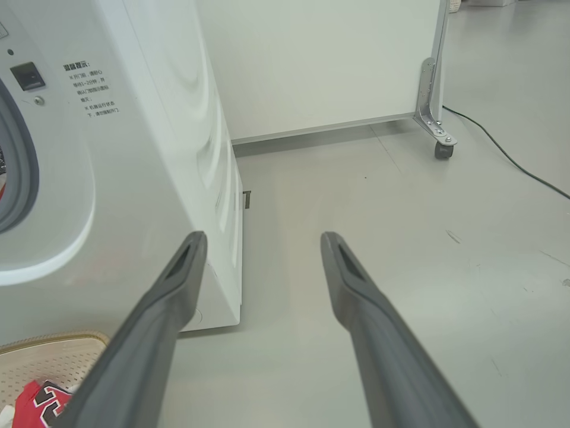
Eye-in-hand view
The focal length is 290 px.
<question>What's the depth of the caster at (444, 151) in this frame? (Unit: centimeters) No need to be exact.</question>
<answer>Roughly 81 cm.</answer>
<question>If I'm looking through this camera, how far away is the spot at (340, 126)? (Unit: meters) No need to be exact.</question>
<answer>Roughly 0.91 m.</answer>
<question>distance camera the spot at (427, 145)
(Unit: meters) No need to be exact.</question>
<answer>Roughly 0.88 m.</answer>
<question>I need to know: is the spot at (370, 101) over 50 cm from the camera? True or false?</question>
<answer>True.</answer>
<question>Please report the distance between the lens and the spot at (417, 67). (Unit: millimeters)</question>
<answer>Roughly 812 mm.</answer>
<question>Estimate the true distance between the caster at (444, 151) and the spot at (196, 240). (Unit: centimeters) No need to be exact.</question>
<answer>Roughly 86 cm.</answer>
